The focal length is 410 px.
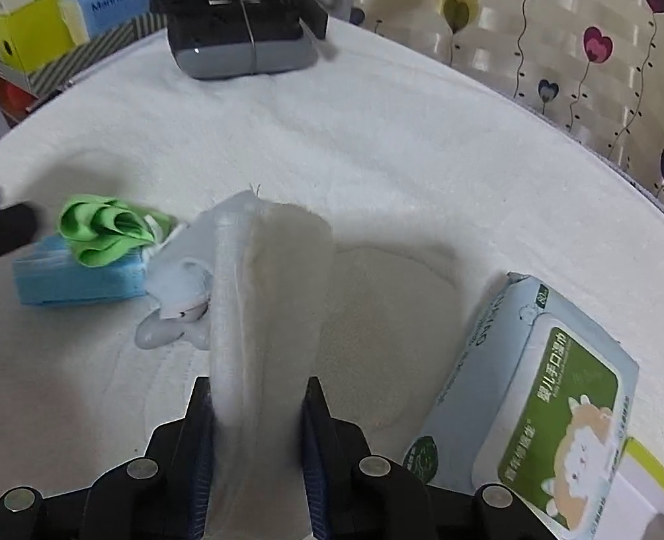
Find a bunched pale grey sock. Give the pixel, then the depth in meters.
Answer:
[176,294], 0.177 meters

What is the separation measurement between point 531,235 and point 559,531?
0.211 meters

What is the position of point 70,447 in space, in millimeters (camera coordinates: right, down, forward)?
(-132, 93, 164)

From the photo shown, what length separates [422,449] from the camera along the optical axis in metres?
0.162

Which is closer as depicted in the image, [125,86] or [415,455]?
[415,455]

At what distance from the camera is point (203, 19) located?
30.5 cm

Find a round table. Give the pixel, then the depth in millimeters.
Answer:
(387, 155), 301 millimeters

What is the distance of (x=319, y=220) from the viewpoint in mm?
119

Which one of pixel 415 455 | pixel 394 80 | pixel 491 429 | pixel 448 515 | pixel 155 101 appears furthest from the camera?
pixel 394 80

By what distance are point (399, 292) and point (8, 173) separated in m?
0.330

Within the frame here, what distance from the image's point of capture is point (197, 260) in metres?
0.180

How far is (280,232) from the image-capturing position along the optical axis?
0.368 ft

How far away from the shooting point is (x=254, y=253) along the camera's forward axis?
10.7 cm

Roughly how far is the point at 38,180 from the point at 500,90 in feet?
1.840

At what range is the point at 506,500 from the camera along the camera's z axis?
0.225ft

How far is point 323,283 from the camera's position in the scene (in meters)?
0.116

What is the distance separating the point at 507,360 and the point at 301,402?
0.098 m

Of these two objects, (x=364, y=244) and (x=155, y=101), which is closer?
(x=364, y=244)

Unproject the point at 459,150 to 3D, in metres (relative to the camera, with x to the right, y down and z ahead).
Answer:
(0.107, -0.097, 0.315)
